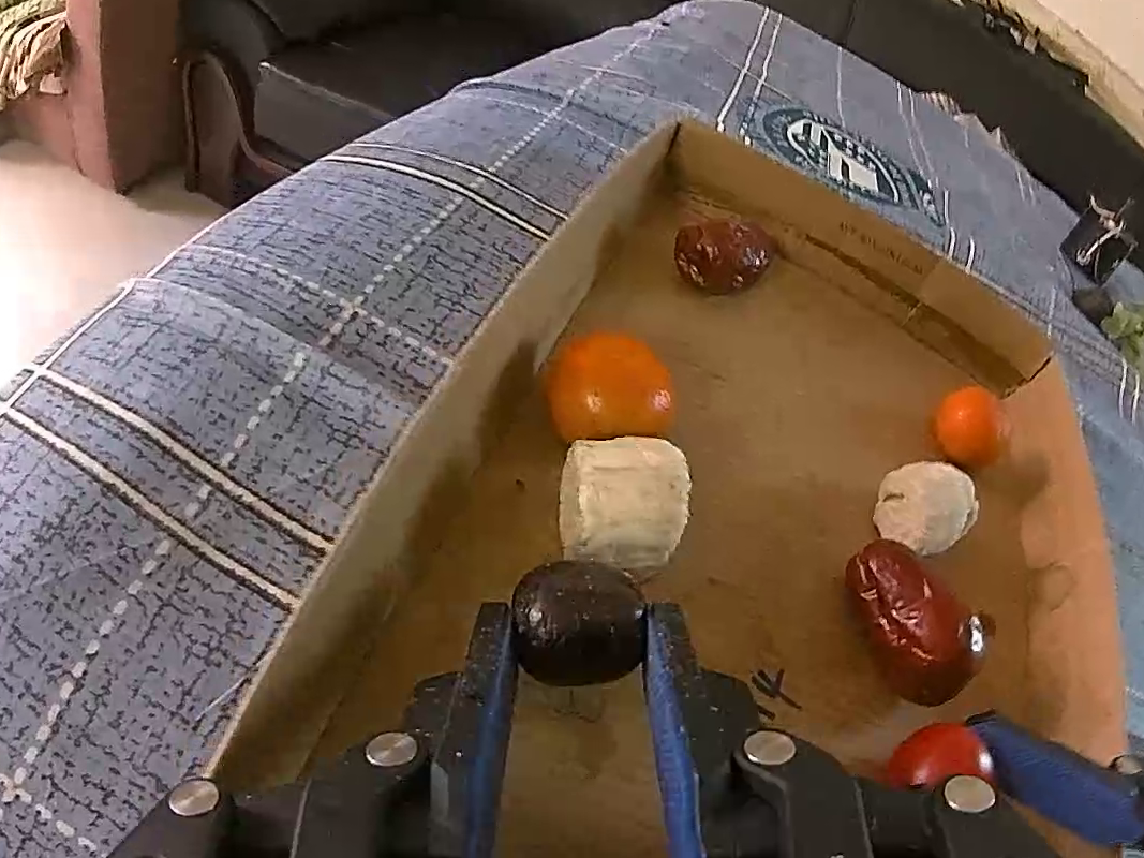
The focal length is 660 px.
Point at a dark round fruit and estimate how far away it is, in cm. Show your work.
Location: (578, 623)
Edge pixels: (511, 624), (647, 624)
Size in pixels = 647 - 511 = 136 px
Actual size ~ 2.4 cm
Depth = focal length * actual size / size in pixels = 660 * 2.4 / 136 = 11.6 cm
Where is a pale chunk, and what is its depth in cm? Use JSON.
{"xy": [624, 501], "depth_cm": 13.6}
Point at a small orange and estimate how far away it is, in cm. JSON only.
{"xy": [970, 426], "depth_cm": 21.0}
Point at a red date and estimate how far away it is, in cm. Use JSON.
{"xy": [911, 623], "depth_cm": 14.6}
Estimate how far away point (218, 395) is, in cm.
14.4
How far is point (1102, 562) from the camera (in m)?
0.173
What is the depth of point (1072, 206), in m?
1.051
